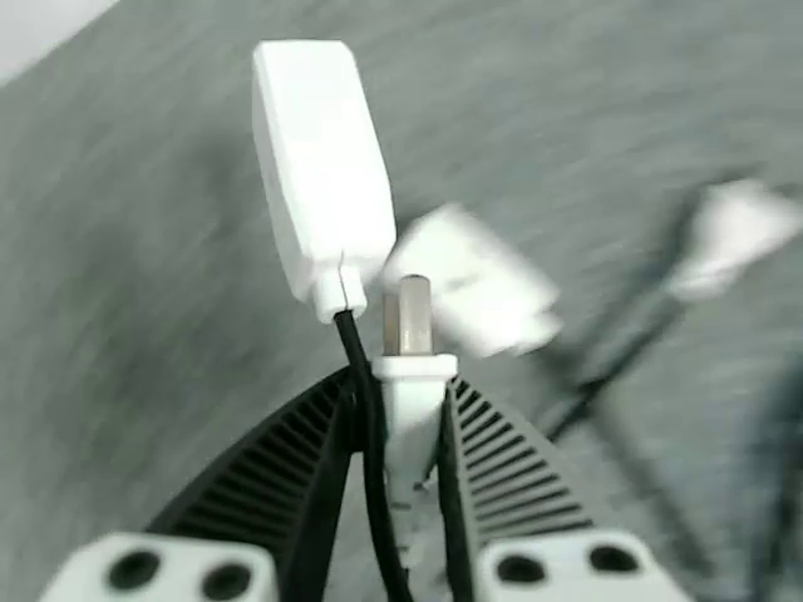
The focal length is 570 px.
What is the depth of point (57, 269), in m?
0.25
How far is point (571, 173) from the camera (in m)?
0.20
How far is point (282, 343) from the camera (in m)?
0.23
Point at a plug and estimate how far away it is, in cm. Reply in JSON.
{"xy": [321, 166], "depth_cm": 12.0}
